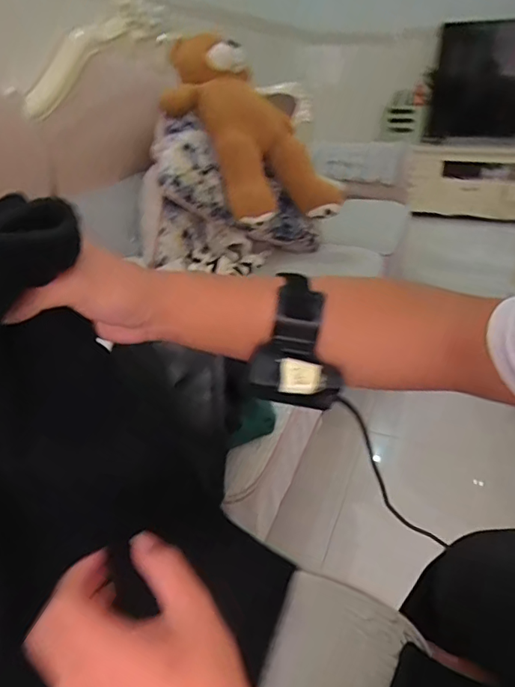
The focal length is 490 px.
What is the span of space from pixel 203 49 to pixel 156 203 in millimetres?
424

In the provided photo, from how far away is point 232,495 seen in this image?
752mm

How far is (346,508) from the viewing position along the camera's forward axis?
987 millimetres

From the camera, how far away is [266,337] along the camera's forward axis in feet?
1.24

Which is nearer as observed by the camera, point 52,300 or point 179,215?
point 52,300

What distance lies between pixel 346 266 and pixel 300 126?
2.748 ft

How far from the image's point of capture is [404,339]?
0.39 m

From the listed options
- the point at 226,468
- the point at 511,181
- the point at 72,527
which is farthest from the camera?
the point at 511,181

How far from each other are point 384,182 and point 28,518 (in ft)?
6.57

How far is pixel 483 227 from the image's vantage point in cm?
266.2

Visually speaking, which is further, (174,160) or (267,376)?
(174,160)

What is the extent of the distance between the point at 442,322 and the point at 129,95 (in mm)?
1617

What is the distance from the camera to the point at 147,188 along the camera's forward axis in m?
1.32

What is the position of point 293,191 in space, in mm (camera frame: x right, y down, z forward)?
(108, -452, 1473)

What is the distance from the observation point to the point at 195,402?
0.71m

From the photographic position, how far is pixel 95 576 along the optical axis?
30.4cm

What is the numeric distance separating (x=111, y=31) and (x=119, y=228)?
551mm

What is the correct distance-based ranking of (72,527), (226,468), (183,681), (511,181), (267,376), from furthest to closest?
1. (511,181)
2. (226,468)
3. (72,527)
4. (267,376)
5. (183,681)

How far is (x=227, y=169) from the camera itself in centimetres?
148.3

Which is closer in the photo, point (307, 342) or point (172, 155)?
point (307, 342)

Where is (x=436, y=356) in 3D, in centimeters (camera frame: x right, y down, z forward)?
(13.7, 1.0, 38.0)

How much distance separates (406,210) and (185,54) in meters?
1.52

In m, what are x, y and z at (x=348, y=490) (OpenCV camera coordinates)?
(0.184, 0.298, 1.002)
